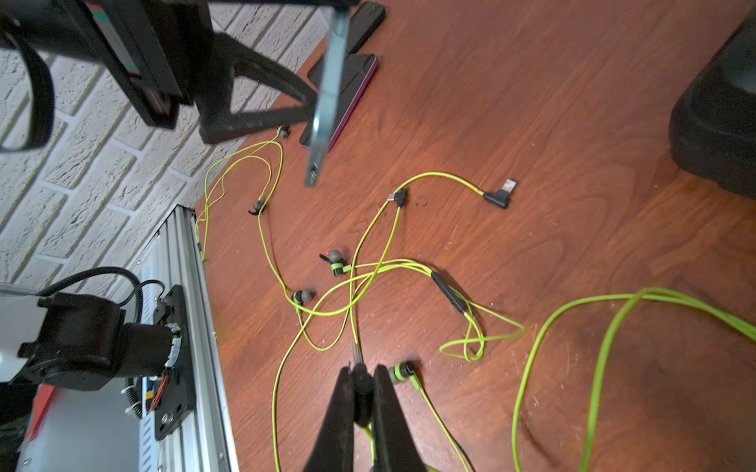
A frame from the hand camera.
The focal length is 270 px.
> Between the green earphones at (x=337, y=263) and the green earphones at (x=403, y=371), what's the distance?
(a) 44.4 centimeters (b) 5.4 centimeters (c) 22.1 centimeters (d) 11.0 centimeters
(d) 11.0 centimeters
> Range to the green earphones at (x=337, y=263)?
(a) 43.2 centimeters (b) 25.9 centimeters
(b) 25.9 centimeters
